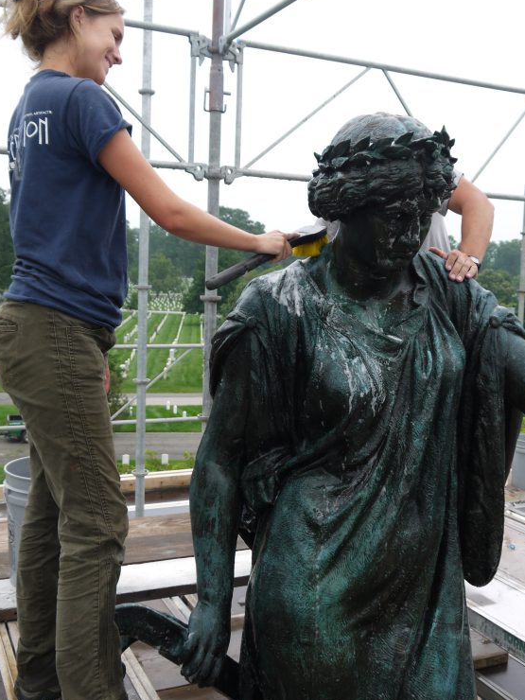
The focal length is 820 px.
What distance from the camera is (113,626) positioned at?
6.39 ft

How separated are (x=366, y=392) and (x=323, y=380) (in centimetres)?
8

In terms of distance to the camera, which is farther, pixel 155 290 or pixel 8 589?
pixel 155 290

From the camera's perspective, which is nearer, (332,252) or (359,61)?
(332,252)

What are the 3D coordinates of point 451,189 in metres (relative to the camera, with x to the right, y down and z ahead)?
(0.35, -0.29, 1.50)

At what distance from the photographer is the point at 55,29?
6.24ft

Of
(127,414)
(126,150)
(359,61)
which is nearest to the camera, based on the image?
(126,150)

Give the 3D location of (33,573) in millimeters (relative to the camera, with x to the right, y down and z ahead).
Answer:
(-628, 614, 2260)

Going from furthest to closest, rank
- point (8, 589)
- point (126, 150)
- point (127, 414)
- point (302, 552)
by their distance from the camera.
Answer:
point (127, 414) → point (8, 589) → point (126, 150) → point (302, 552)

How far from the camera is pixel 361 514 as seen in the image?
4.78 feet

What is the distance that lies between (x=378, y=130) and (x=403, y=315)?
1.12 ft

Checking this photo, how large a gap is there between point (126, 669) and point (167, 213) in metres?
1.43

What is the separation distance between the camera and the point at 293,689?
57.6 inches

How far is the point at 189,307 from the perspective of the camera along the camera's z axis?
60.4 ft

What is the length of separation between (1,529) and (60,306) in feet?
8.58

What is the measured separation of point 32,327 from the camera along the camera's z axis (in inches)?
73.2

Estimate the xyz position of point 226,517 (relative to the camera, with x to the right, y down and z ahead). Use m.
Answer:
(-0.07, 0.32, 1.57)

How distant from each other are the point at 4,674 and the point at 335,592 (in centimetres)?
144

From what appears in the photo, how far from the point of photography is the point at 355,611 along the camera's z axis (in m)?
1.45

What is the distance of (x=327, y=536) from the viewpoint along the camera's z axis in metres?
1.46

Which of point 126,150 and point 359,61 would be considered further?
point 359,61

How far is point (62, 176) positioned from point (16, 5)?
0.43 metres

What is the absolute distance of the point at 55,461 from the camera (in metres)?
1.90
